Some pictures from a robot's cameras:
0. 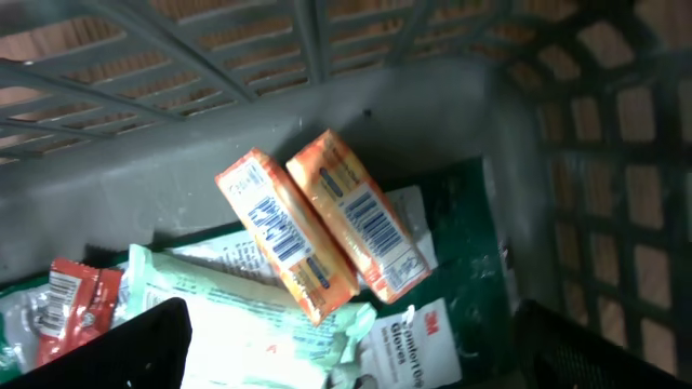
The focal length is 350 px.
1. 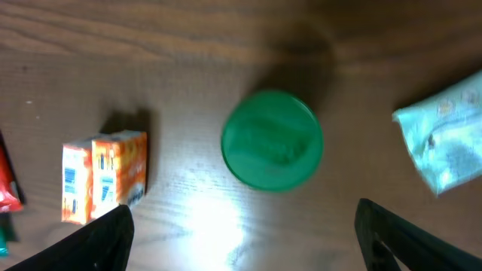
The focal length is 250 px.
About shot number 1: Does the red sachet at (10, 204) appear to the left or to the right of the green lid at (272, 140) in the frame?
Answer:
left
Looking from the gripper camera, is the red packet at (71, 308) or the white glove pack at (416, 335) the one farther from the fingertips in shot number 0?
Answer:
red packet
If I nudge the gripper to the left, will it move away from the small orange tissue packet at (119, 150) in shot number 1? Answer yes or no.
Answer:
no
